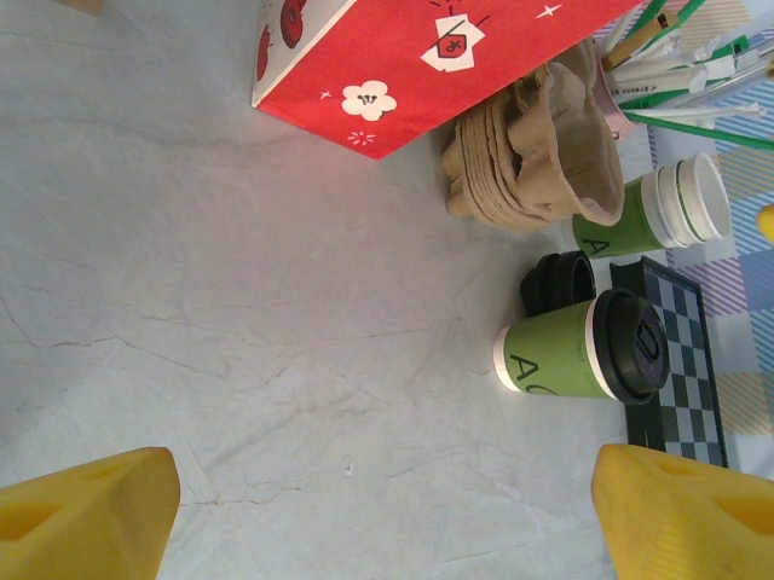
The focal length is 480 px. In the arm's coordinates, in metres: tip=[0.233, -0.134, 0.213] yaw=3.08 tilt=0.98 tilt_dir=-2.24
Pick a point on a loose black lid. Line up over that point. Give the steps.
Loose black lid: at (559, 282)
Going straight down, the gripper lands at: (131, 452)
Error right in the picture: about 0.329 m
Error up in the picture: about 0.142 m
Picture right, in the arm's axes = (cos(yaw), sin(yaw)) = (cos(3.08), sin(3.08)) = (-0.998, 0.062)
Picture up, in the arm's axes = (-sin(yaw), cos(yaw)) = (-0.062, -0.998)
Move = error right * picture right + error up * picture up = 0.329 * (-0.998, 0.062) + 0.142 * (-0.062, -0.998) = (-0.337, -0.121) m
New position = tip + move = (0.233, -0.134) + (-0.337, -0.121) = (-0.104, -0.255) m
Length of the move = sqrt((-0.337)^2 + (-0.121)^2) = 0.358 m
Lined up before the move (within 0.02 m)? 0.358 >= 0.02, so no
